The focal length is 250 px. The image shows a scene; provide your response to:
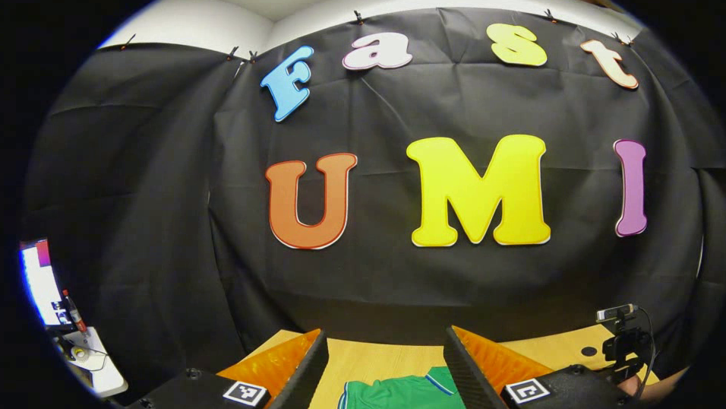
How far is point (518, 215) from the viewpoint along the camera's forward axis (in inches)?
19.58

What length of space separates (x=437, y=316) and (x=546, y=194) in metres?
0.460

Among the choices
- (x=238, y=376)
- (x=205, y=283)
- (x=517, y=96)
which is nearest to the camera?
(x=238, y=376)

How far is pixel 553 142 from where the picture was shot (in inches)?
18.64

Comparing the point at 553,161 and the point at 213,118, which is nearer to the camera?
the point at 553,161

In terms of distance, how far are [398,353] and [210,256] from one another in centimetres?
71.2

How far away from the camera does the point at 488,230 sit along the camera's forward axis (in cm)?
52.2

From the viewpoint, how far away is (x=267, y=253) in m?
0.720

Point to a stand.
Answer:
(620, 331)

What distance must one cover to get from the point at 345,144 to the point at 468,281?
53.1 centimetres

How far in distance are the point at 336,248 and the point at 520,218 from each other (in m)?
0.490

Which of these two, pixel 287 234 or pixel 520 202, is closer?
pixel 520 202

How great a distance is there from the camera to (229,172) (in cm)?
74.8

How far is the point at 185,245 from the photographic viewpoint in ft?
2.119

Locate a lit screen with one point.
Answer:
[58, 311]

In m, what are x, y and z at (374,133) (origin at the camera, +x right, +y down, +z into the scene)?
(0.028, -0.224, 0.646)

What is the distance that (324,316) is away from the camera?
0.651m

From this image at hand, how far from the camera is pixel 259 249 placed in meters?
0.725

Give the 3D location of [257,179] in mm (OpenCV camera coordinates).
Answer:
(-350, -100, 753)
